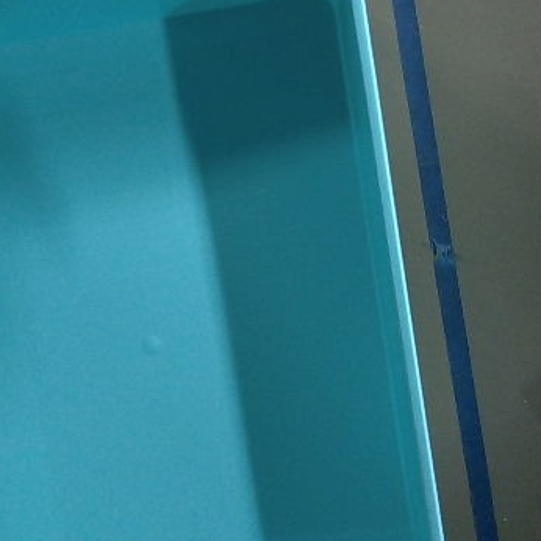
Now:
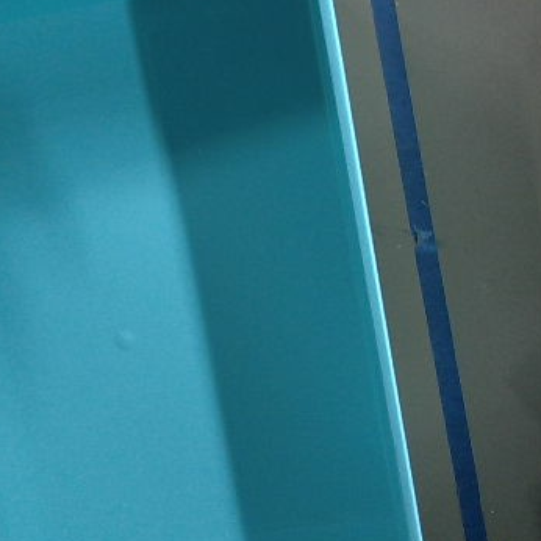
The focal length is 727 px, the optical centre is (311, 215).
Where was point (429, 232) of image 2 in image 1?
[447, 245]
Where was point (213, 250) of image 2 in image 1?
[239, 259]
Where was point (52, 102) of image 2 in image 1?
[88, 114]
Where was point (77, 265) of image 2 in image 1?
[107, 271]
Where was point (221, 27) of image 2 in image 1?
[252, 46]
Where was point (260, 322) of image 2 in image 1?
[283, 330]
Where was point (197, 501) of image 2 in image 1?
[218, 503]
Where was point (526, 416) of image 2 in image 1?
[539, 426]
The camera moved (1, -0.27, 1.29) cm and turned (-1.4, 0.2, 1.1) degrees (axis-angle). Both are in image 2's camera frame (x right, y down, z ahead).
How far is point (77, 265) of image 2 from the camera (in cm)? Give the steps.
In image 1: (107, 271)
Lens distortion: small
Without the rotation = (107, 271) rotated by (1.4, -0.2, -1.1) degrees = (106, 257)
Parallax in x = 106 - 77 = 29 px
Pixels from centre = 106 - 311 = -205 px
Depth = (focal length * move right - pixels from centre * move ahead) / parallax = (727 * 1 - (-205) * 1.29) / 29 = (727 - (-264.45)) / 29 = 991.45 / 29 = 34.2 cm
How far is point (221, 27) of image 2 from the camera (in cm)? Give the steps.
In image 1: (252, 46)
Lens distortion: small
Without the rotation = (252, 46) rotated by (1.4, -0.2, -1.1) degrees = (246, 28)
Parallax in x = 246 - 221 = 25 px
Pixels from centre = 246 - 311 = -65 px
Depth = (focal length * move right - pixels from centre * move ahead) / parallax = (727 * 1 - (-65) * 1.29) / 25 = (727 - (-83.85)) / 25 = 810.85 / 25 = 32.4 cm
